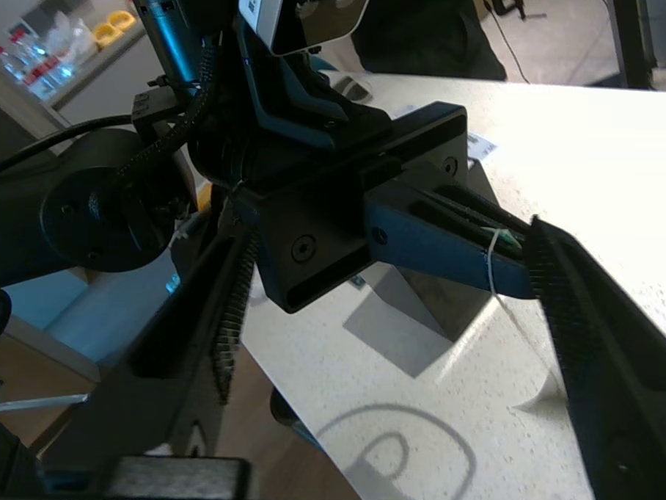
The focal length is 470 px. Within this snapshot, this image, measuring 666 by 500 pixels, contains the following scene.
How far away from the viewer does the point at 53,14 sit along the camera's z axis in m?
1.976

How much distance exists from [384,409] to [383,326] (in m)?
0.107

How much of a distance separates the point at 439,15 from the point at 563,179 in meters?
0.676

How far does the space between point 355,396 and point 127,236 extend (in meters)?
0.377

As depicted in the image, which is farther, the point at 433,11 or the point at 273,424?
the point at 273,424

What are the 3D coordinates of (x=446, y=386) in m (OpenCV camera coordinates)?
(0.117, 0.141, 0.481)

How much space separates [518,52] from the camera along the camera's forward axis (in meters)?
2.305

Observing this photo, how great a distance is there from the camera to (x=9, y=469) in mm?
325

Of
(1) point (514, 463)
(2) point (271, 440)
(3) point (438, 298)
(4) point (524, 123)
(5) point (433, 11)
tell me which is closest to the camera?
(1) point (514, 463)

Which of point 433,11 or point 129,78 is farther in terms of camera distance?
point 129,78

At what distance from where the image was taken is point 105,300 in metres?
3.009

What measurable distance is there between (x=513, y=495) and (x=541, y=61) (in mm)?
2224

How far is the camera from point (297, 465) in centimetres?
158.5

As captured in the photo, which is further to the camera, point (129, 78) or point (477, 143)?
point (129, 78)

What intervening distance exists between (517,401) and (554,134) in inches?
14.71

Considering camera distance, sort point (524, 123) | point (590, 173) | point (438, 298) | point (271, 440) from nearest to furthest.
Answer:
point (438, 298) < point (590, 173) < point (524, 123) < point (271, 440)

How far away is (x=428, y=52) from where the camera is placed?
110.9 centimetres

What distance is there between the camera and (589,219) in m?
0.511

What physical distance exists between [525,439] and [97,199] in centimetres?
38.5

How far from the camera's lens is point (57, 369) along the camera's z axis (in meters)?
2.353

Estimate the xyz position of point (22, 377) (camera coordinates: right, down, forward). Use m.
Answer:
(-1.453, 0.595, 2.270)

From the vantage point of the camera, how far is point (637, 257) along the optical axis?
453mm

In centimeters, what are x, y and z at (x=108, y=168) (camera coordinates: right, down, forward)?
(-9.5, -3.4, 20.4)
